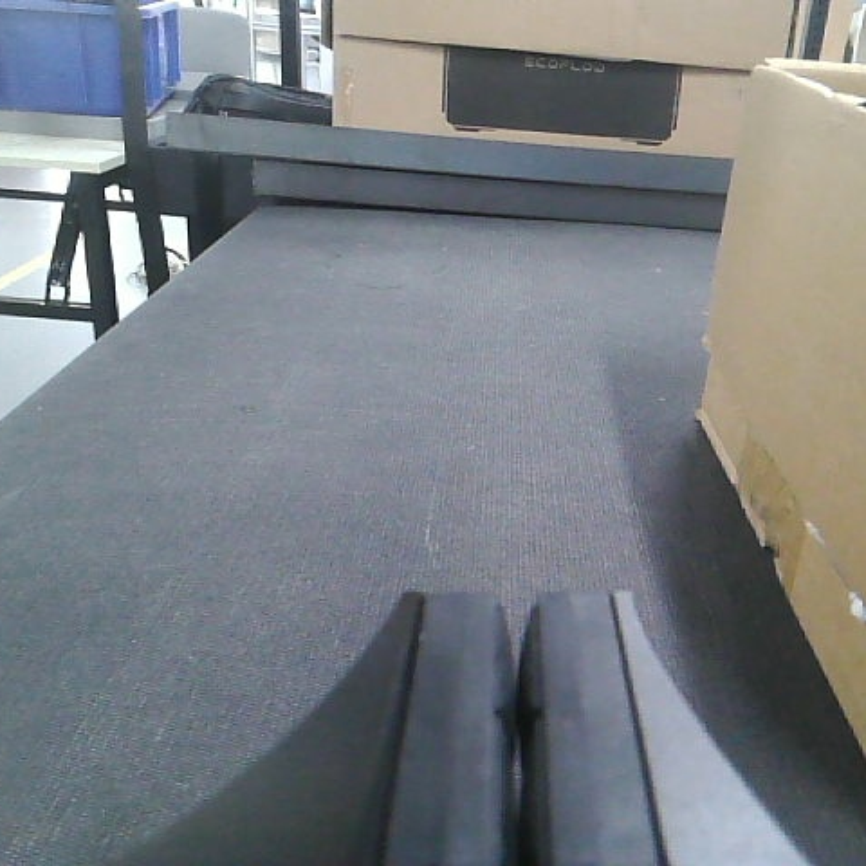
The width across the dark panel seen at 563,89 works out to 7.9cm.
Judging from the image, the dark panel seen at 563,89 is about 25.9cm long.
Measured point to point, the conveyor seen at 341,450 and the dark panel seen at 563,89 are 64.7cm apart.
